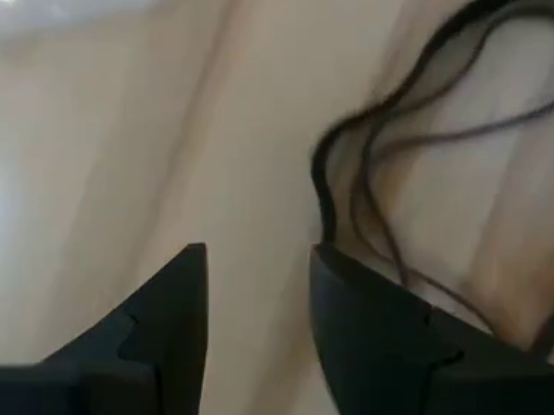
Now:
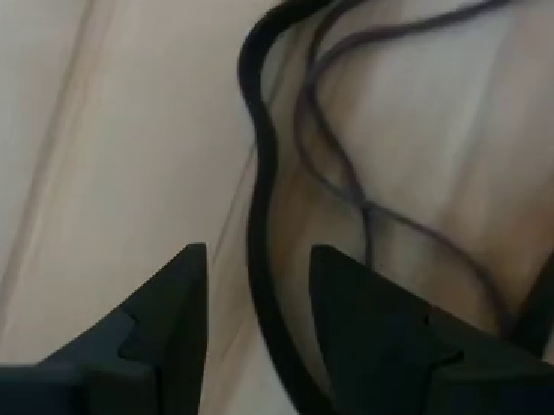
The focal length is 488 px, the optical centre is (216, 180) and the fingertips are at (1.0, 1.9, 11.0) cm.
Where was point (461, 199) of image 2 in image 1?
[478, 271]
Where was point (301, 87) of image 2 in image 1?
[356, 175]
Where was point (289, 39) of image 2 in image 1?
[349, 139]
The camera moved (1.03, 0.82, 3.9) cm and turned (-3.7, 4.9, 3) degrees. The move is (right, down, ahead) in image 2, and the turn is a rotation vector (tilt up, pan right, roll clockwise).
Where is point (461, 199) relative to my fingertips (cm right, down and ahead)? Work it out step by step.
Match in image 1: (478, 271)
Lens distortion: small
Corrected for the turn = (478, 271) rotated by (3.7, -4.9, -3) degrees = (428, 224)
Parallax in x = 428 - 461 = -33 px
Pixels from centre = 428 - 216 = 212 px
Depth = (focal length × move right - pixels from centre × move ahead) / parallax = (488 × 1.03 - 212 × 3.9) / (-33) = (502.64 - 826.8) / (-33) = -324.16 / (-33) = 9.8 cm
Right of the camera = (x - centre x) × depth / focal length = (461 - 216) × 9.8 / 488 = 4.9 cm
Down from the camera = (y - centre y) × depth / focal length = (199 - 180) × 9.8 / 488 = 0.4 cm
From the fingertips = (right, down, depth) - fingertips = (4.9, 0.4, 9.8) - (1.0, 1.9, 11.0) = (3.9, -1.5, -1.2) cm
Between the fingers? maybe
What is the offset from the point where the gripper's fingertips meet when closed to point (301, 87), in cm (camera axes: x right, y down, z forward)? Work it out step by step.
Match in image 1: (356, 175)
Lens distortion: small
Corrected for the turn = (356, 175) rotated by (3.7, -4.9, -3) degrees = (311, 138)
Parallax in y = 138 - 87 = 51 px
Pixels from centre = 138 - 180 = -42 px
Depth = (focal length × move down - pixels from centre × move ahead) / parallax = (488 × 0.82 - (-42) × 3.9) / 51 = (400.16 - (-163.8)) / 51 = 563.96 / 51 = 11.1 cm
Right of the camera = (x - centre x) × depth / focal length = (301 - 216) × 11.1 / 488 = 1.9 cm
Down from the camera = (y - centre y) × depth / focal length = (87 - 180) × 11.1 / 488 = -2.1 cm
From the fingertips = (right, down, depth) - fingertips = (1.9, -2.1, 11.1) - (1.0, 1.9, 11.0) = (0.9, -4.0, 0.1) cm
Between the fingers? no
